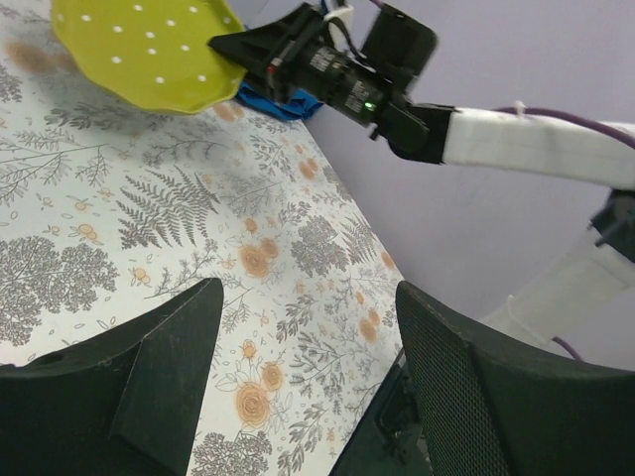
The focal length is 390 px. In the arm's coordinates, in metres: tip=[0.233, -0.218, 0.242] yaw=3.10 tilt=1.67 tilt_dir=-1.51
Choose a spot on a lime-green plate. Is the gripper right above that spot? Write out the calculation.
Lime-green plate: pixel (144, 50)
Spot straight below the gripper: (72, 444)
Gap right in the picture: about -0.119 m (measured parallel to the ground, though from here the point appears right of the landing spot)
Gap up in the picture: about 0.325 m
Picture right, in the arm's axes = (cos(yaw), sin(yaw)) = (cos(3.10), sin(3.10)) = (-0.999, 0.042)
Picture up, in the arm's axes = (-sin(yaw), cos(yaw)) = (-0.042, -0.999)
Move = gap right * picture right + gap up * picture up = -0.119 * (-0.999, 0.042) + 0.325 * (-0.042, -0.999) = (0.105, -0.330) m
New position = tip + move = (0.233, -0.218) + (0.105, -0.330) = (0.338, -0.548) m
Distance to move = sqrt(0.105^2 + (-0.330)^2) = 0.346 m
Lined up (within 0.02 m)? 0.346 >= 0.02, so no
